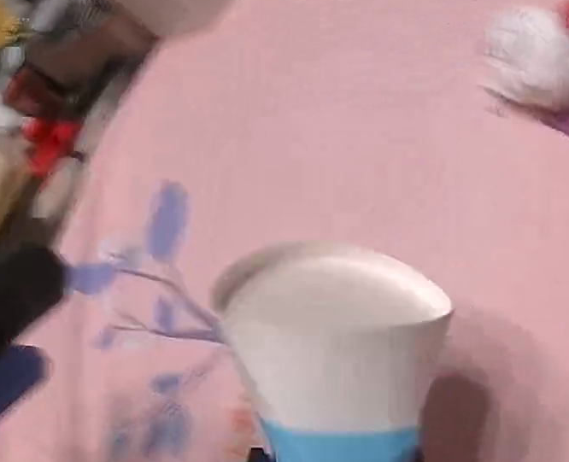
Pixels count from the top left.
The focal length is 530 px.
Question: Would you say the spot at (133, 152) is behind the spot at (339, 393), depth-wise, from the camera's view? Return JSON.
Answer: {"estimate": true}

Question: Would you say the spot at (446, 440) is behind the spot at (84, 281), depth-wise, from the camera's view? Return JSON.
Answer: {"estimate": false}

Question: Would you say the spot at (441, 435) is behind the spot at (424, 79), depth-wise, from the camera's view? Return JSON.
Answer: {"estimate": false}

